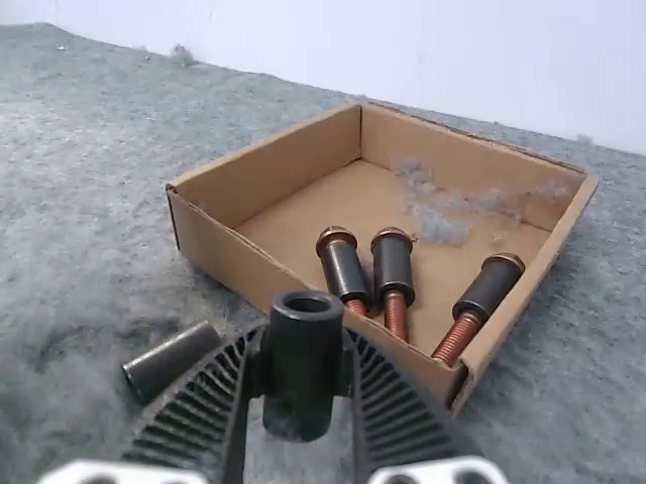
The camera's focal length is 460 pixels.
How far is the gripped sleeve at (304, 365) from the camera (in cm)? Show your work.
Actual size ≈ 2.0 cm
Edge pixels: (260, 366), (342, 365)
Size in the image = √((342 - 260)² + (366 - 365)²) = 82 px
Distance from the camera = focal length · actual size / size in the image = 460 · 2.0 / 82 = 11.2 cm
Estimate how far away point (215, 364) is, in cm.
9.9
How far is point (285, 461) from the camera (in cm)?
15.5
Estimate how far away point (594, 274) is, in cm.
23.3
